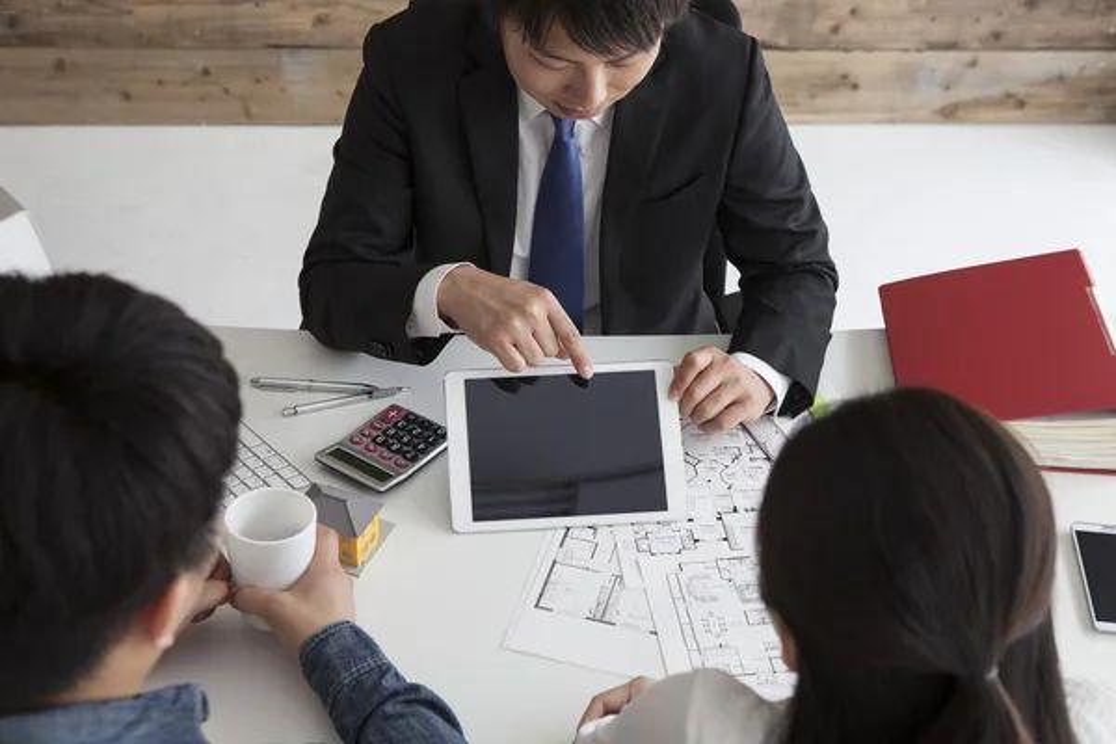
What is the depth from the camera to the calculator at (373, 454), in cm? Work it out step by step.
Opposite edges: (315, 457), (445, 428)
Actual size parallel to the image plane ≈ 14.6 cm
Size in pixels = √((445 - 315)² + (457 - 428)²) = 133 px
Focal length ≈ 1200 px
Depth = focal length × actual size / size in pixels = 1200 × 14.6 / 133 = 131.7 cm
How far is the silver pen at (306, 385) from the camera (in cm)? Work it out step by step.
Opposite edges: (249, 383), (379, 387)
Actual size parallel to the image plane ≈ 15.1 cm
Size in pixels = √((379 - 249)² + (387 - 383)²) = 130 px
Depth = focal length × actual size / size in pixels = 1200 × 15.1 / 130 = 139.4 cm
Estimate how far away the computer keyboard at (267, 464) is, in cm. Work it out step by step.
Opposite edges: (226, 483), (311, 483)
Actual size parallel to the image plane ≈ 9.1 cm
Size in pixels = 311 - 226 = 85 px
Depth = focal length × actual size / size in pixels = 1200 × 9.1 / 85 = 128.5 cm
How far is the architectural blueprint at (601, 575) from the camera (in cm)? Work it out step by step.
Opposite edges: (766, 418), (574, 665)
Actual size parallel to the image plane ≈ 31.7 cm
Size in pixels = √((766 - 574)² + (665 - 418)²) = 313 px
Depth = focal length × actual size / size in pixels = 1200 × 31.7 / 313 = 121.5 cm
